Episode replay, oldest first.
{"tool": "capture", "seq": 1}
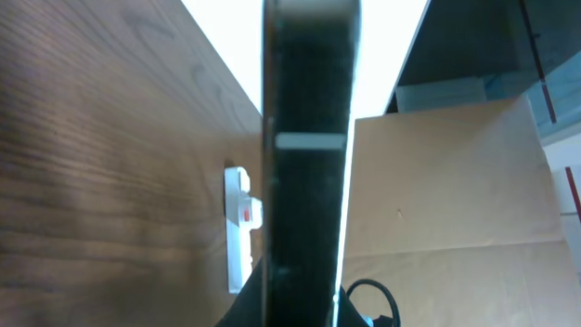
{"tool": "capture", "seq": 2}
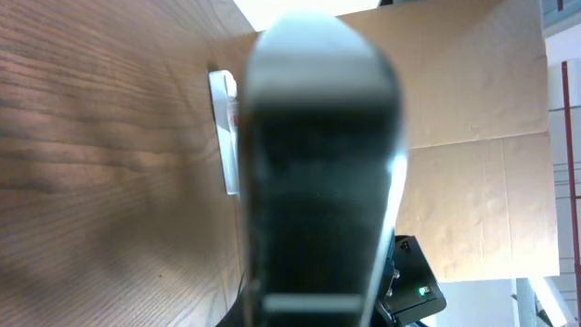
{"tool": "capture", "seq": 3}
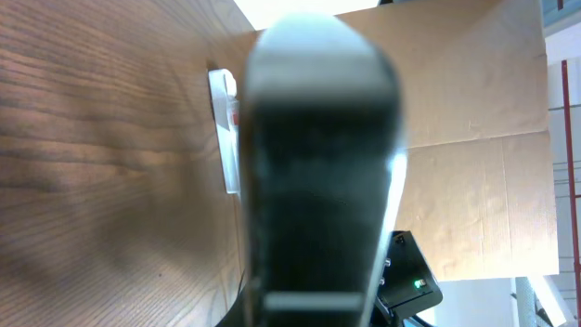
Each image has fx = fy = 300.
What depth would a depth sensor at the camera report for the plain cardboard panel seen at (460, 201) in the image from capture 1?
around 838 mm
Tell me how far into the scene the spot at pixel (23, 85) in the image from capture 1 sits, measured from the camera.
around 188 mm
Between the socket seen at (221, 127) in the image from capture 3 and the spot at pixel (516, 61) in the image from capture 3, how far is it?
around 812 mm
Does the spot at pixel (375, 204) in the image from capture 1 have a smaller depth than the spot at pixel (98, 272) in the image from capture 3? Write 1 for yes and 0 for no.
0
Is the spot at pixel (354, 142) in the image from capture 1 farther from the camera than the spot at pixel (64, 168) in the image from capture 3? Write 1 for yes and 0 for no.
1
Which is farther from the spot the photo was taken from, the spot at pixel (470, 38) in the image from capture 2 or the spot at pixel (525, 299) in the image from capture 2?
the spot at pixel (525, 299) in the image from capture 2
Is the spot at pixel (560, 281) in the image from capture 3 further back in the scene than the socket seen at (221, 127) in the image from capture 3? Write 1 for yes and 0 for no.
1
